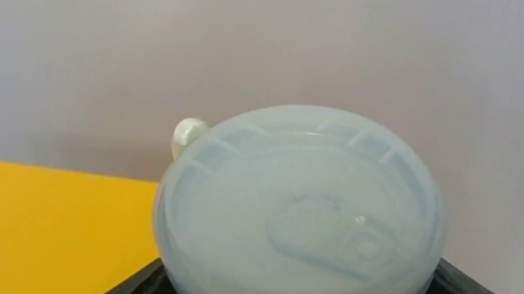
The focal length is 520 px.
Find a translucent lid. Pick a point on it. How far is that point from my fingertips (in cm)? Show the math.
Where the fingertips would meet: at (300, 263), depth ≈ 14.9 cm
Translucent lid: at (300, 215), depth ≈ 11.0 cm
Ahead = object depth − fingertip depth = 11.0 − 14.9 = -3.9 cm
Right of the fingertips ≈ 0.0 cm
Down from the fingertips ≈ -1.5 cm
Straight-line distance = √(ahead² + right² + down²) = √((-3.9)² + 0.0² + (-1.5)²) = 4.2 cm
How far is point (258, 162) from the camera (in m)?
0.121
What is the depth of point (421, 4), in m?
0.299
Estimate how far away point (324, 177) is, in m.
0.117
